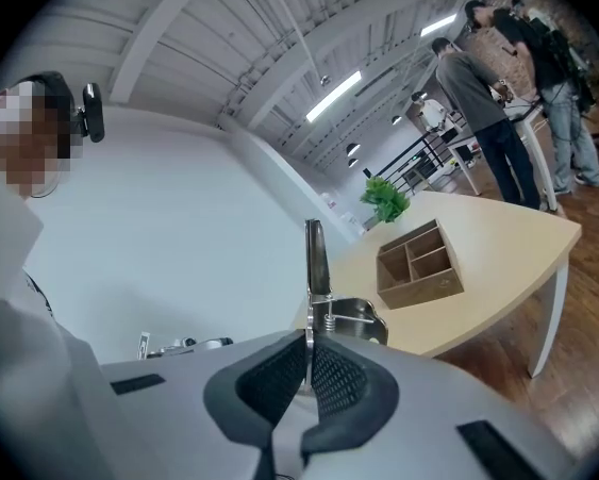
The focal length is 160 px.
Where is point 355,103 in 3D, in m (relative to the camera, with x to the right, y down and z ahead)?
(1.338, -3.437, 3.235)

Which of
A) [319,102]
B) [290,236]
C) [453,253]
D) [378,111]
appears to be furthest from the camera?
[378,111]

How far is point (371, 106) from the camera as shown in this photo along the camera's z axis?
12.957 feet

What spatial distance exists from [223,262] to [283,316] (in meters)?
0.418

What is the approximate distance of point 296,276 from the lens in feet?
3.670

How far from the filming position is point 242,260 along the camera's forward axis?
2.841 feet

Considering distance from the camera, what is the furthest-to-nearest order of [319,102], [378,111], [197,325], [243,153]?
[378,111], [319,102], [243,153], [197,325]

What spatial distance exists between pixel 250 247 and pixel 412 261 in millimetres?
869

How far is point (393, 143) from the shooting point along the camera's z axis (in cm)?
464.4

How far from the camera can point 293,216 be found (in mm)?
1753

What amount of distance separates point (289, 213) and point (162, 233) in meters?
1.273

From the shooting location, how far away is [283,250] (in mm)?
1219

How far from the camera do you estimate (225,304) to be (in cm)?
62.6

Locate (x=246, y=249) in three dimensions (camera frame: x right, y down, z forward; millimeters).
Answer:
(-319, 55, 942)

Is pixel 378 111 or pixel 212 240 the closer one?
pixel 212 240

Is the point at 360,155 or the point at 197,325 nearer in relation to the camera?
the point at 197,325

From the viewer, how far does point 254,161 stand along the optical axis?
1747 mm

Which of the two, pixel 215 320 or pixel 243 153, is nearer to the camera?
pixel 215 320

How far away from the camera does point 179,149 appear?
1042 mm

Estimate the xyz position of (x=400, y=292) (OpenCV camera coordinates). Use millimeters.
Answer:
(234, 120, 320)

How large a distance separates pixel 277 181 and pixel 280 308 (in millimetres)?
1385

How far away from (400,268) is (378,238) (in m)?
0.490

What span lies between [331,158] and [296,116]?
265.7 cm
